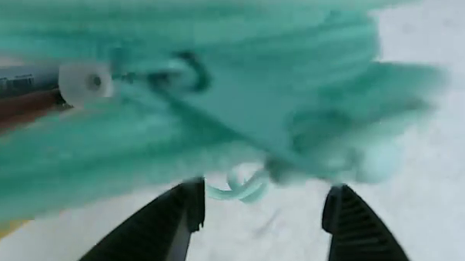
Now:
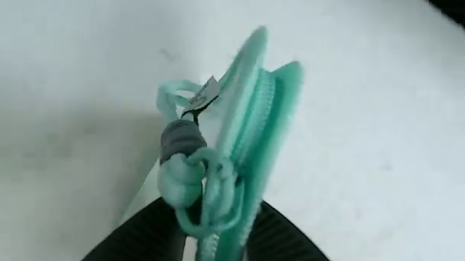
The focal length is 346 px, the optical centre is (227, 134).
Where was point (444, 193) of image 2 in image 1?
out of view
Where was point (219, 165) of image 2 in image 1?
moved
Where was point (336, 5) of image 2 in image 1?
out of view
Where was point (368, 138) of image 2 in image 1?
out of view
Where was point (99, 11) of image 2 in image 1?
out of view
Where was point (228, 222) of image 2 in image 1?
moved
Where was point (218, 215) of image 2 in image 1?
moved
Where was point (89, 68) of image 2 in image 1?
out of view
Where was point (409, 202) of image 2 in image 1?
out of view
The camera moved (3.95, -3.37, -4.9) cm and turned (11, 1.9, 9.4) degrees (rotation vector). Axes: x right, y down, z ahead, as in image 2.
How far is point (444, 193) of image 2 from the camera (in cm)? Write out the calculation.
Match in image 1: out of view, so can't triangulate
Estimated depth ≈ 32.4 cm
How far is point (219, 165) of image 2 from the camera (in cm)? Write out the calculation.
Match in image 1: it moved, so can't triangulate
Estimated depth ≈ 11.0 cm
